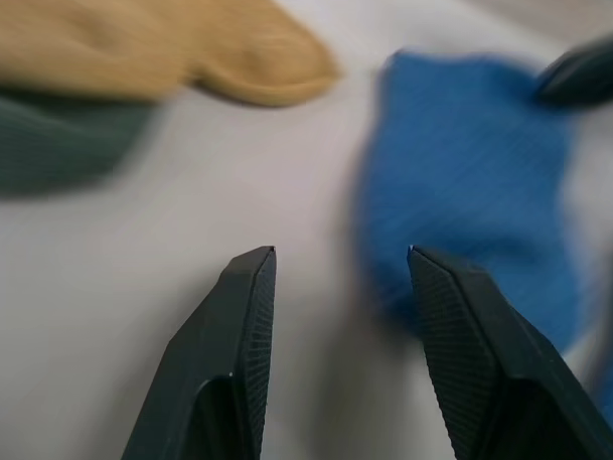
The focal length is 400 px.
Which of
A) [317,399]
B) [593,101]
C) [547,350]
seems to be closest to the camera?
[547,350]

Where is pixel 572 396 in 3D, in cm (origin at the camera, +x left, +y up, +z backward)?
(-3.9, -2.4, -5.8)

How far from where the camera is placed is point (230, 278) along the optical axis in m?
0.088

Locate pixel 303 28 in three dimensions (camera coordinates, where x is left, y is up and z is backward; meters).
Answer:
(0.001, 0.093, -0.183)

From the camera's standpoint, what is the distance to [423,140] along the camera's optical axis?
0.543 feet

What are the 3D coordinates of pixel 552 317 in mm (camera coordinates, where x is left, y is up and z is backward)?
(-78, -28, -125)

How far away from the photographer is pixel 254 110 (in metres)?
0.147

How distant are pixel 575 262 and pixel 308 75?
0.117 meters

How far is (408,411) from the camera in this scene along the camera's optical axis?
0.282 feet

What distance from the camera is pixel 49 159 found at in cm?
9.9

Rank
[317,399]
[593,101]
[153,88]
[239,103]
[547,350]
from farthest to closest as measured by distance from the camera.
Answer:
[593,101]
[239,103]
[153,88]
[317,399]
[547,350]

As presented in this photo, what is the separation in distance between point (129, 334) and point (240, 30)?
13.3 cm

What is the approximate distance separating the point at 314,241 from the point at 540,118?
0.447 ft

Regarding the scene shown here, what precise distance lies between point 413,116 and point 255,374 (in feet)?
0.449

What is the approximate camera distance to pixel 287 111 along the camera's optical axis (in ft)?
0.496

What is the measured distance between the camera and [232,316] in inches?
2.93

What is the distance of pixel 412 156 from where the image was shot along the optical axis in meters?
0.156

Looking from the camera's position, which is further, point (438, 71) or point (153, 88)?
point (438, 71)

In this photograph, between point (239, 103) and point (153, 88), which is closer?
point (153, 88)

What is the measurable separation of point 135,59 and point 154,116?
17mm

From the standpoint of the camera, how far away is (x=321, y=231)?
0.115 meters

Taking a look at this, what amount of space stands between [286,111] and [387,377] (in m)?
0.103

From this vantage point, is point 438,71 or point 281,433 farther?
point 438,71
